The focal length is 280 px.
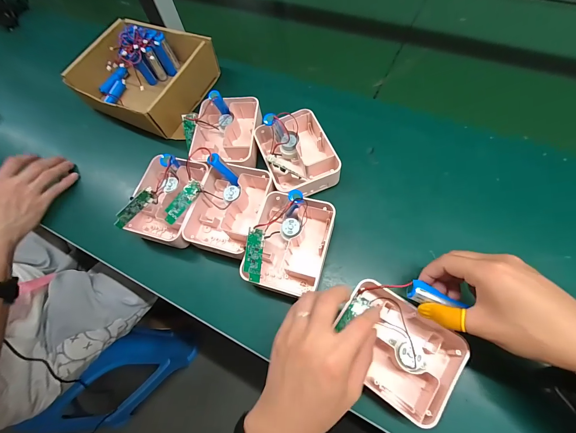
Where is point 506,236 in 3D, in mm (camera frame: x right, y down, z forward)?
(294, 26, 380)

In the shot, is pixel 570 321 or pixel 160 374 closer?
pixel 570 321

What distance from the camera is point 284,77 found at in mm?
537

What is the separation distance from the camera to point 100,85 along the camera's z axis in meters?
0.535

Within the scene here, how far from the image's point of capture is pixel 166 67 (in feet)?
1.792

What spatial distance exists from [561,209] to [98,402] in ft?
4.012

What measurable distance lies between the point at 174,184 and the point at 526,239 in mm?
498

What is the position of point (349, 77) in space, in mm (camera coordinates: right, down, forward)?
(116, -259, 528)

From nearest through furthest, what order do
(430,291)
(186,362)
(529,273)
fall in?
1. (529,273)
2. (430,291)
3. (186,362)

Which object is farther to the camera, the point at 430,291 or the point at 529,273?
the point at 430,291

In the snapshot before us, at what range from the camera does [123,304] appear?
55.4 centimetres

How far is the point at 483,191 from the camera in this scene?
40.1 centimetres

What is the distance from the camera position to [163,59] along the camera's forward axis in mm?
530

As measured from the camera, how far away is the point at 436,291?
0.990 ft

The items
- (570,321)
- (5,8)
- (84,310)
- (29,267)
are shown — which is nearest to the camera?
(570,321)

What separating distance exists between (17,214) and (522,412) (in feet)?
2.336

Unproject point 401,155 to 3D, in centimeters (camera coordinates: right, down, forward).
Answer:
(17.9, -9.6, 44.6)

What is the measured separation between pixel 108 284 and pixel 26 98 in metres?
0.533

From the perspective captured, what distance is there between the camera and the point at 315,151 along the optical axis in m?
0.457

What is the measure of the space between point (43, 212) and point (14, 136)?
36.7cm

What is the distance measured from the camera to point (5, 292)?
0.403 m

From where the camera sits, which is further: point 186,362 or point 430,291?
point 186,362
